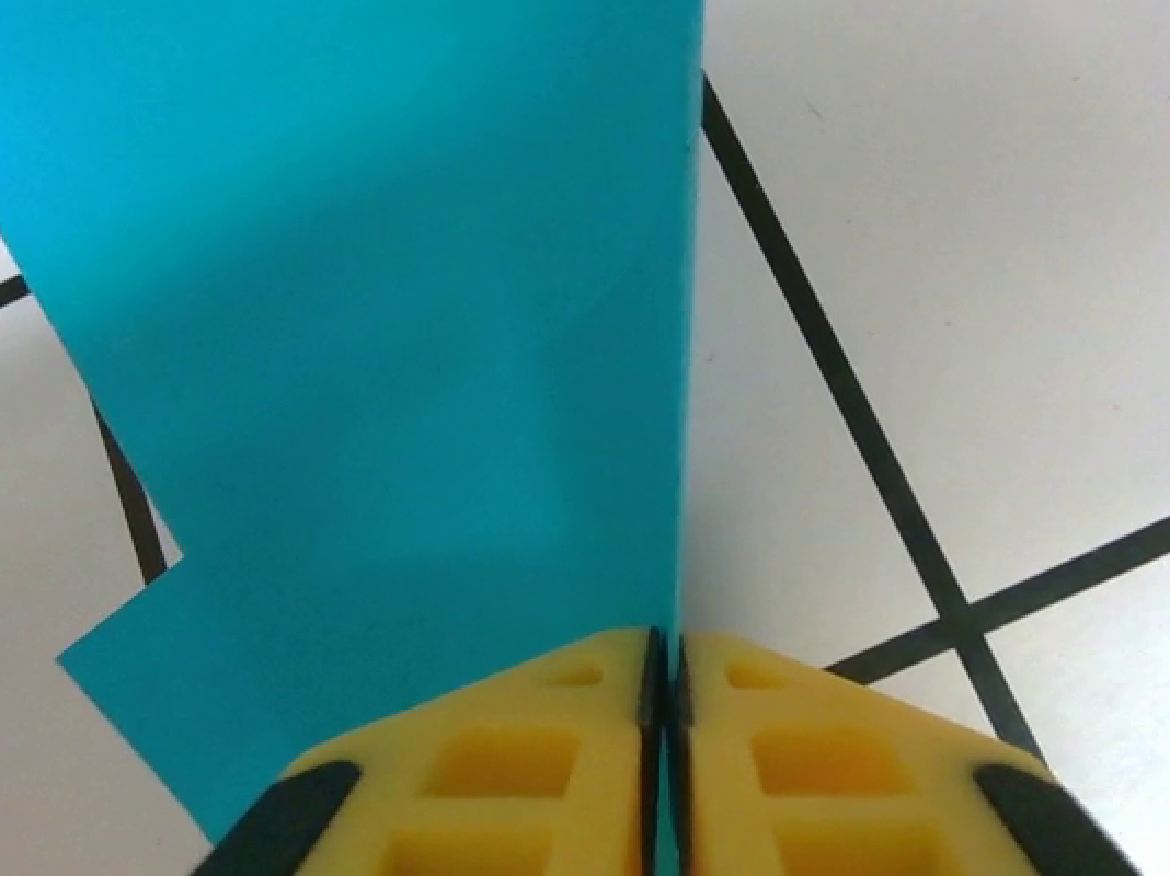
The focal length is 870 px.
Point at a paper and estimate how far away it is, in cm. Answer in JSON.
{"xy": [331, 99], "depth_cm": 13.0}
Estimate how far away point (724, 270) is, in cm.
12.0
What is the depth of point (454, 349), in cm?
12.2
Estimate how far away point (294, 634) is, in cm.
11.9
